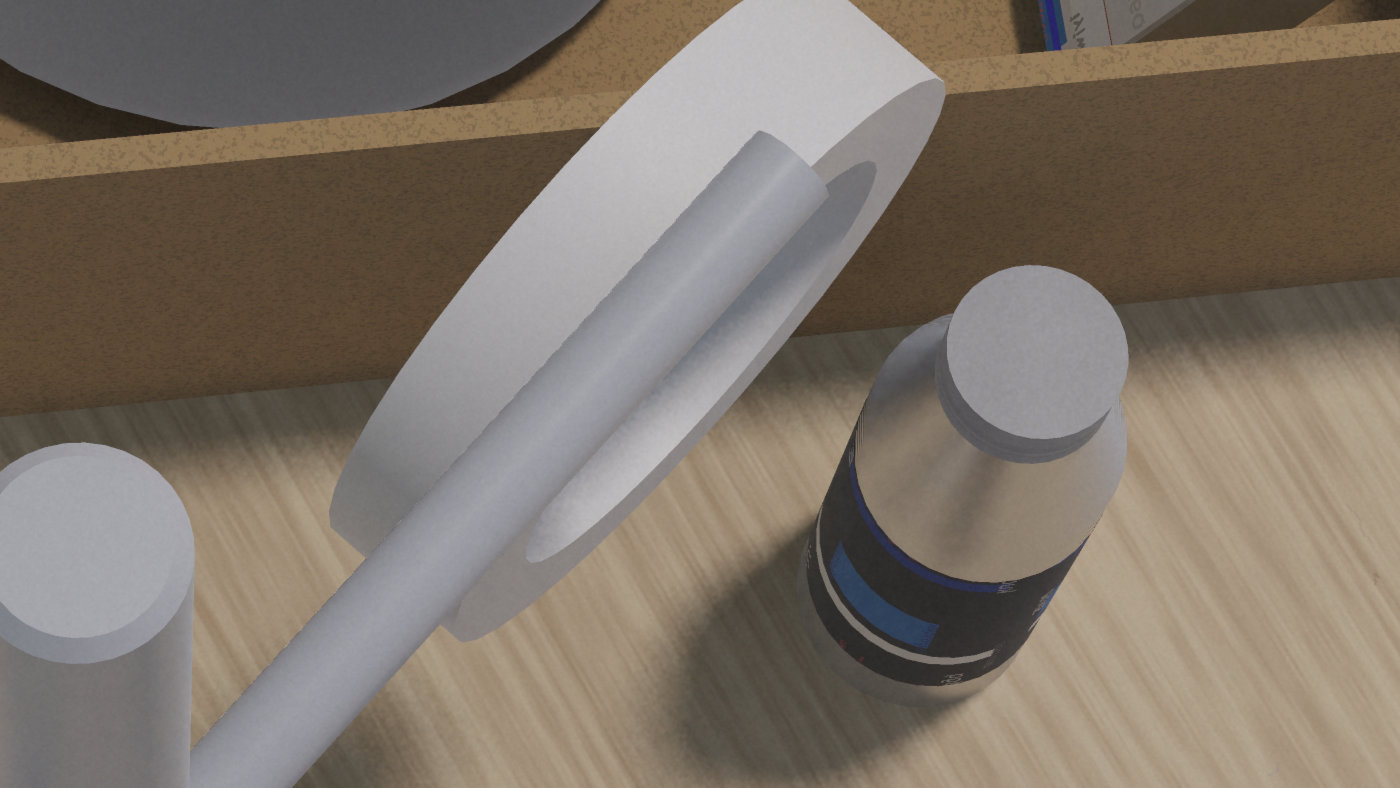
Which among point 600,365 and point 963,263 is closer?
point 600,365

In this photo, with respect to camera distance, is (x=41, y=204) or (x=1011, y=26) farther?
(x=1011, y=26)

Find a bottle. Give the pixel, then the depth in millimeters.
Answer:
[967,488], 820 millimeters

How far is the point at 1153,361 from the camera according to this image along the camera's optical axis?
950 millimetres

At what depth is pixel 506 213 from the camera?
2.812 ft

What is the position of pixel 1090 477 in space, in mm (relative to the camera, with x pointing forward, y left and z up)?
(826, -65, -14)

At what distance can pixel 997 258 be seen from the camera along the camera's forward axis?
91.7cm

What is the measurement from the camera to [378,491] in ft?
2.231

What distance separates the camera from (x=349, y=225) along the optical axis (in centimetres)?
85.2

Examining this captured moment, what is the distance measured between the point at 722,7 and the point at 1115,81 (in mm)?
142

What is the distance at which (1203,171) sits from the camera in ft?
2.912

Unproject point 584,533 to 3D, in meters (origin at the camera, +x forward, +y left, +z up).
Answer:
(0.731, 0.017, -0.021)

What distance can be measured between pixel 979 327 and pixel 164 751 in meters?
0.306

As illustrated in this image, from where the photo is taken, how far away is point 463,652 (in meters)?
0.917

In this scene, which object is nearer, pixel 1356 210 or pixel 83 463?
pixel 83 463

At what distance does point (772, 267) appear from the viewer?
0.742 meters

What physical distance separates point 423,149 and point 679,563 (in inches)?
5.28

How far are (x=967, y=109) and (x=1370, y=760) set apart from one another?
16.8 cm
